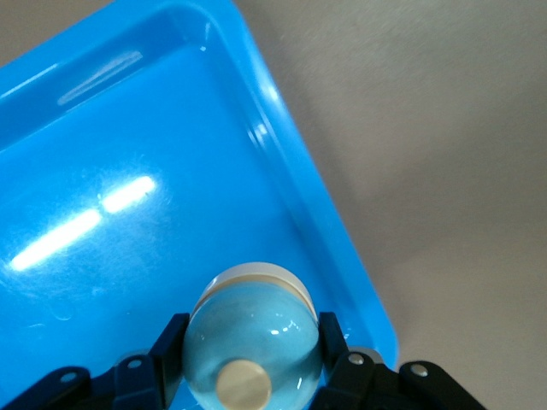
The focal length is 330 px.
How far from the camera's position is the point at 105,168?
8.03 inches

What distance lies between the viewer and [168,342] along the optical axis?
0.13 meters

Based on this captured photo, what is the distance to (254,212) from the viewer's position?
209 mm

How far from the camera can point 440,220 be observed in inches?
8.37

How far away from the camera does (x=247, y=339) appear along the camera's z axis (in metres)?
0.12

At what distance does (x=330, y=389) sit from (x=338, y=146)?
0.14 metres

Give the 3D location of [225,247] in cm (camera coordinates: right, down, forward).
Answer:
(-3.2, 2.6, 21.3)

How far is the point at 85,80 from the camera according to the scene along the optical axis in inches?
7.18

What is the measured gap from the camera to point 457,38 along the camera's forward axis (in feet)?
0.63

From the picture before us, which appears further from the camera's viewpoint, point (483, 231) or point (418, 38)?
point (483, 231)

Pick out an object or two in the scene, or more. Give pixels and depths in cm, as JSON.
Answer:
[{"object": "bell", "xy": [252, 337], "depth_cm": 12.1}, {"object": "tray floor", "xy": [127, 213], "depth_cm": 20.9}]

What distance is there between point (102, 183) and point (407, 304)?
21.5cm

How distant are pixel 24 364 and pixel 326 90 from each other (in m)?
0.28

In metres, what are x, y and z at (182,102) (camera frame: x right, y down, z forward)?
(-0.055, -0.062, 0.196)

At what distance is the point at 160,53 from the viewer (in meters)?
0.19

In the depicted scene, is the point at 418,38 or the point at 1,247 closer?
the point at 418,38

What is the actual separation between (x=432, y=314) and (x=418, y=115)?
13.4 cm
